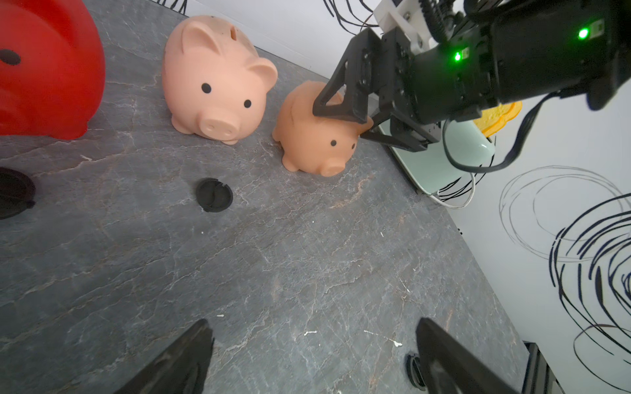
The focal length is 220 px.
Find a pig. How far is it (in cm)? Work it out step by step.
Position in the image: (218, 79)
Opposite edges: (203, 136), (230, 23)
Size in the image = √((230 - 203)² + (136 - 23)²) = 116 px
Actual size ≈ 10.7 cm
Distance from the camera = focal length · actual size / size in the image = 220 · 10.7 / 116 = 20.3 cm
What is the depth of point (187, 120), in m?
0.214
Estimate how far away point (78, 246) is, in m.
0.157
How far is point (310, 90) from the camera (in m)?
0.266
